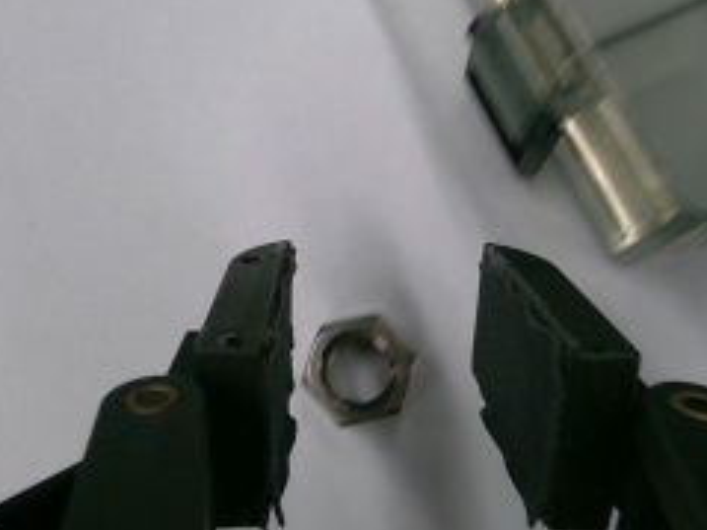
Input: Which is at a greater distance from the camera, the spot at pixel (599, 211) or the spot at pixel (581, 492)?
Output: The spot at pixel (599, 211).
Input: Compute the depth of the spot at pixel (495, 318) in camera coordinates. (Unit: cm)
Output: 9.3cm.
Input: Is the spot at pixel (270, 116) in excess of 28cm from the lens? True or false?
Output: False.
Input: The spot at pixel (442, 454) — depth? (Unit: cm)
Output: 13.2cm.
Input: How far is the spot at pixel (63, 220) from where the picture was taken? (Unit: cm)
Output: 15.0cm.
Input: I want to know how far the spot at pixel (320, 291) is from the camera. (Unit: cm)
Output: 14.0cm.
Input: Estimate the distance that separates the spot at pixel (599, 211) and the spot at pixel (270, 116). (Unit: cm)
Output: 7.5cm.
